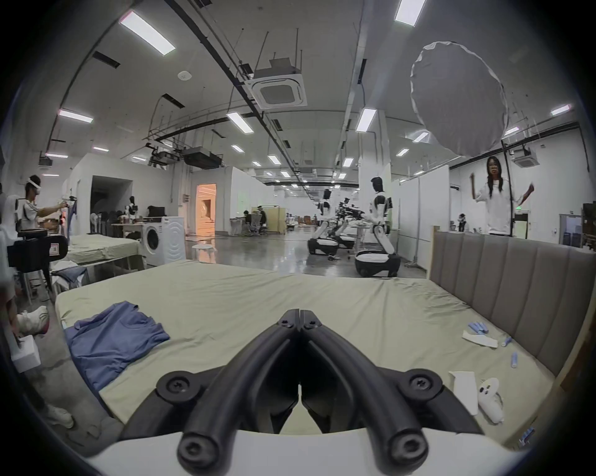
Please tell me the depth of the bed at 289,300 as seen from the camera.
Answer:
roughly 0.76 m
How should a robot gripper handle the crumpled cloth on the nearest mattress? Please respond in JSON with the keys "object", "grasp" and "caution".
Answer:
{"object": "crumpled cloth", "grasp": "Pinch a raised fold or an edge gently between the gripper fingers and lift slowly.", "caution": "Avoid pinching the sheet beneath it."}
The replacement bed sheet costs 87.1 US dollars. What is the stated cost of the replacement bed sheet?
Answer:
The stated cost of the replacement bed sheet is 87.1 US dollars.
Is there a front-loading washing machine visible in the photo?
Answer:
Yes, a white front-loading washing machine is visible on the left side of the room.
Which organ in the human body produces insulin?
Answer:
The pancreas
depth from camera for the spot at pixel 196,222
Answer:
roughly 7.46 m
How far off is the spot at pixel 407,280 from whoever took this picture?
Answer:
roughly 1.01 m
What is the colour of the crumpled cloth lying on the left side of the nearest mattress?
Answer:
Blue
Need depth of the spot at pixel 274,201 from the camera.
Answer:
roughly 8.36 m
